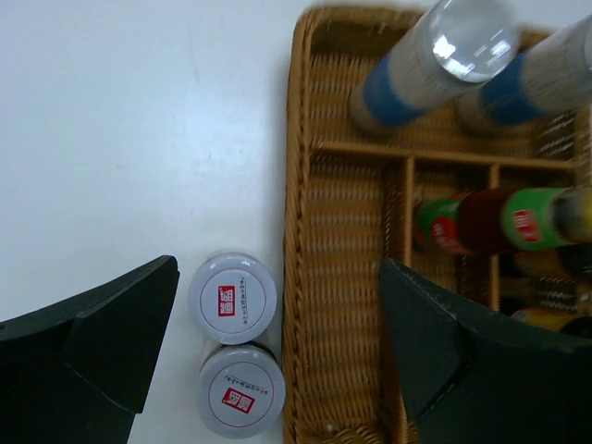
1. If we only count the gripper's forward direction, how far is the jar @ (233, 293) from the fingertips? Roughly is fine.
about 4 centimeters
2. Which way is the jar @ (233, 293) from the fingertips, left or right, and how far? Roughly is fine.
left 3 centimeters
